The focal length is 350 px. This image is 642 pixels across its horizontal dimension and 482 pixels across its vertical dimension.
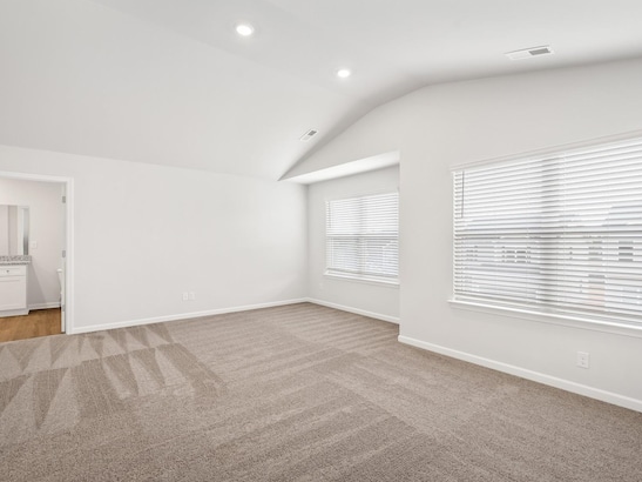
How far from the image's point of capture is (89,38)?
3058mm

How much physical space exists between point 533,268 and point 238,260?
15.1ft

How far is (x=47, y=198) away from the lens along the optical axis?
679 cm

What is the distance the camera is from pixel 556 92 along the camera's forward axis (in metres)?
2.87

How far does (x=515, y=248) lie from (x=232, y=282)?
178 inches

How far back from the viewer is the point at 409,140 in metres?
4.08

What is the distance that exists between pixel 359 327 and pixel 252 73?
3.51 meters

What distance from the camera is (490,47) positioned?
2606mm

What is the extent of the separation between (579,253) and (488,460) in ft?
6.03

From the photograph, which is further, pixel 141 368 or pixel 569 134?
pixel 141 368

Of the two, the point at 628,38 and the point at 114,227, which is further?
the point at 114,227

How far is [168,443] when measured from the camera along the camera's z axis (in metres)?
2.20

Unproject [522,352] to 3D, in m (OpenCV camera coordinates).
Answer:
(1.88, 1.03, 3.10)

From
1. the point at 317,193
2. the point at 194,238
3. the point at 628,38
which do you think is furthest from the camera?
the point at 317,193

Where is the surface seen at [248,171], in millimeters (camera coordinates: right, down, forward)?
(-1235, -1196, 6016)

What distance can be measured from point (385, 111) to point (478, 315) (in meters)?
2.71

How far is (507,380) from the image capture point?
304cm

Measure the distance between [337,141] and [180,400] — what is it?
154 inches

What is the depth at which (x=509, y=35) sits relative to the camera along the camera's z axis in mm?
2360

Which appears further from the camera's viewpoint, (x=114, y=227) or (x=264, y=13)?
(x=114, y=227)

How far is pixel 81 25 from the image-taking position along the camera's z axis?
2918 millimetres

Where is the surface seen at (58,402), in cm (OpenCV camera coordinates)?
(-206, 127, 281)

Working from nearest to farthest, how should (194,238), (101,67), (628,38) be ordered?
(628,38) < (101,67) < (194,238)
